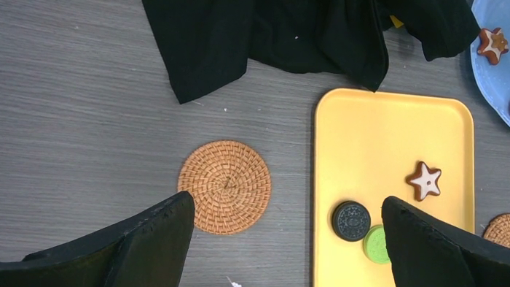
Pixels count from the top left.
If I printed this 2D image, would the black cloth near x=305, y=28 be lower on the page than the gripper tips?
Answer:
No.
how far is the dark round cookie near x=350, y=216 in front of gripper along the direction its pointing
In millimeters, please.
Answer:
Estimated 101 mm.
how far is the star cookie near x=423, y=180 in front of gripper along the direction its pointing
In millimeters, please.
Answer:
Estimated 152 mm.
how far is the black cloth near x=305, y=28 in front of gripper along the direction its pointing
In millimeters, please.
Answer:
Estimated 247 mm.
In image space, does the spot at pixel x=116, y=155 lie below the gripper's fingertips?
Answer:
No.
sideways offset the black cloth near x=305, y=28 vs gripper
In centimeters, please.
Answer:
About 1.8 cm to the right.
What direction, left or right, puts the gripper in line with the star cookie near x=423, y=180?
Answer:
Looks like right.
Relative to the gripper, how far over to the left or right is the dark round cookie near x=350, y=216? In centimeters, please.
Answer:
Just about 6.9 cm to the right.
